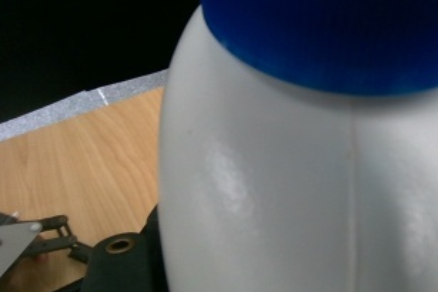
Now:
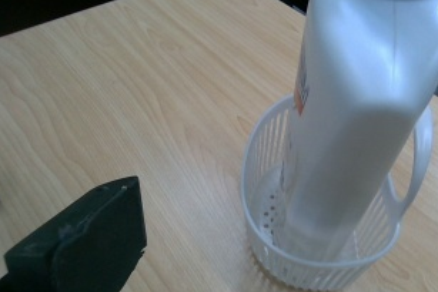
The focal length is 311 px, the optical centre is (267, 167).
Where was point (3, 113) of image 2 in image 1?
[110, 179]
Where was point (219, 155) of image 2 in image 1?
hidden
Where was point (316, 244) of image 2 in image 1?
out of view
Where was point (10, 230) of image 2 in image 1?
out of view
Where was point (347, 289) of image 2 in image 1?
out of view
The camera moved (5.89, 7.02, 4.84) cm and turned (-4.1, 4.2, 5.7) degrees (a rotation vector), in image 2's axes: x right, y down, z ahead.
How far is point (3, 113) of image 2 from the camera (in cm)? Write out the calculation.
In image 1: (110, 179)
Lens distortion: small
With the camera's turn undone = (110, 179) rotated by (4.1, -4.2, -5.7) degrees = (82, 174)
Parallax in x = 82 - 3 = 79 px
Pixels from centre = 82 - 267 = -185 px
Depth = (focal length · move right - pixels from centre · move ahead) / parallax = (311 · 5.89 - (-185) · 4.84) / 79 = (1831.79 - (-895.4)) / 79 = 2727.19 / 79 = 34.5 cm
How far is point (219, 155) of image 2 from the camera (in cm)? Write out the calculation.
In image 1: hidden, so can't triangulate
Depth by eye ≈ 31.5 cm
